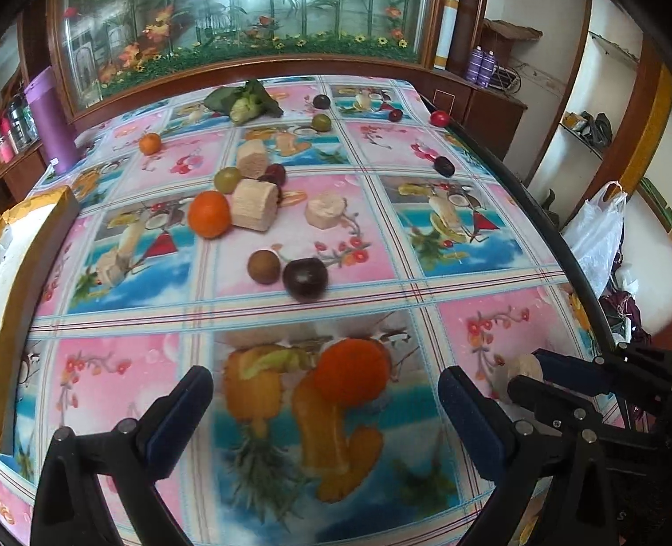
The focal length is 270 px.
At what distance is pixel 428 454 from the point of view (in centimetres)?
11.3

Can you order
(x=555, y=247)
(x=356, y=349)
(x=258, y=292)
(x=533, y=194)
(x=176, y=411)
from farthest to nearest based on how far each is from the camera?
1. (x=533, y=194)
2. (x=555, y=247)
3. (x=258, y=292)
4. (x=356, y=349)
5. (x=176, y=411)

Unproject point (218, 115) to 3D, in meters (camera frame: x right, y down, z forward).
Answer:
(-0.183, -0.255, 0.355)

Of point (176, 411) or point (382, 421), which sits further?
point (382, 421)

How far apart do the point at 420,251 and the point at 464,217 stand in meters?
0.076

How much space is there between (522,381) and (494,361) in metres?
0.041

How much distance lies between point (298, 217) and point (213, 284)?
8.6 centimetres

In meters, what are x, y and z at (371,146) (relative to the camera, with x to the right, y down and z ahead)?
(0.043, -0.152, 0.301)

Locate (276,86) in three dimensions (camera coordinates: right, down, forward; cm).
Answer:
(-10.3, -33.8, 39.9)

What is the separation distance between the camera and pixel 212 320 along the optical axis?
0.152m

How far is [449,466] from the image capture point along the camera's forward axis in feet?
0.356

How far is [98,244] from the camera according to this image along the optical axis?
0.182 m

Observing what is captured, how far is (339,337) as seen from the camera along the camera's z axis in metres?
0.154

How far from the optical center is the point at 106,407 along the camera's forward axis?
10.6 centimetres

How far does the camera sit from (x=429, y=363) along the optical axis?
0.482 feet

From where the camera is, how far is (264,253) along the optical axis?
0.161 m

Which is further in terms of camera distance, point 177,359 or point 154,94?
point 154,94

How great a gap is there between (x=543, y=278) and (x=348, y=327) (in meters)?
0.192

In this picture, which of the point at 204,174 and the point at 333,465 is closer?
the point at 333,465

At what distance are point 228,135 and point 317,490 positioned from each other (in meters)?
0.379

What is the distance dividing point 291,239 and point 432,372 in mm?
132

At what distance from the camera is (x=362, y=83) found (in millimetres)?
423

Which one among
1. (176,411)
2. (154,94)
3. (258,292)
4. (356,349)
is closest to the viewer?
(176,411)
